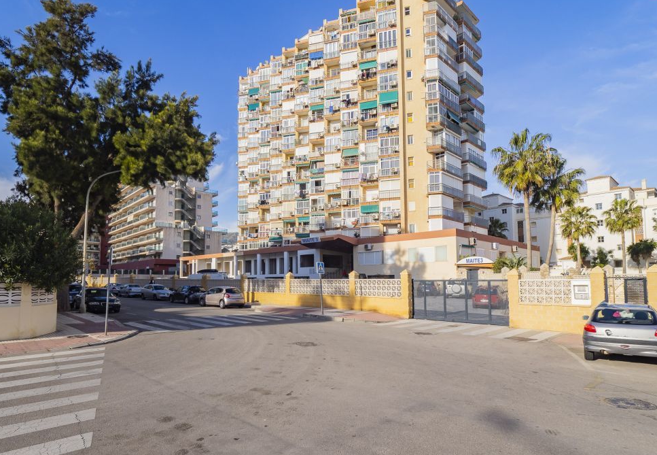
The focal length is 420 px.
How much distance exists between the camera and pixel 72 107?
21.2 metres

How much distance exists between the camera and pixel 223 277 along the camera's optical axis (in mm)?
41776

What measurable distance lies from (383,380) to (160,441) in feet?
15.7

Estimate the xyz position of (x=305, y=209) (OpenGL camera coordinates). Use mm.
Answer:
(-3367, 2380, -58071)

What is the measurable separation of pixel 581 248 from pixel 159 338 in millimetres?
71114

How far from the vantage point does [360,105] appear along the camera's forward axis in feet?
181

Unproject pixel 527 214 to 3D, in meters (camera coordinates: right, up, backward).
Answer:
(16.32, 0.98, -35.94)

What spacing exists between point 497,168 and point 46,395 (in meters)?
35.6

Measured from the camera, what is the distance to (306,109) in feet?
201

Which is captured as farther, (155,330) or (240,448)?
(155,330)

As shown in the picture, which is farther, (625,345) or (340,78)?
(340,78)

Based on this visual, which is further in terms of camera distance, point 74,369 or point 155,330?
point 155,330

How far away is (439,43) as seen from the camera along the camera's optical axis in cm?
5106

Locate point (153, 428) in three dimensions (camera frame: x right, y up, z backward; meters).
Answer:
(-2.35, -2.70, -5.27)

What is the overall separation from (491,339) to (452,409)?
33.3 feet

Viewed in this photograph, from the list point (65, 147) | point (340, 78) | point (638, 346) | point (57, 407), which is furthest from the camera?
point (340, 78)

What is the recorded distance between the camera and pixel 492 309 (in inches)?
805

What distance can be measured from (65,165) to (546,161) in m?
33.4

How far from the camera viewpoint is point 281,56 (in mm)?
69373

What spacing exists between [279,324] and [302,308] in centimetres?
1081

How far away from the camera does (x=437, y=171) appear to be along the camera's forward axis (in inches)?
1921

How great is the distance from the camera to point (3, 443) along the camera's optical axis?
4.54 meters

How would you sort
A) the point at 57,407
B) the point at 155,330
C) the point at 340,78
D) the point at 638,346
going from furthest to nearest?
the point at 340,78 → the point at 155,330 → the point at 638,346 → the point at 57,407
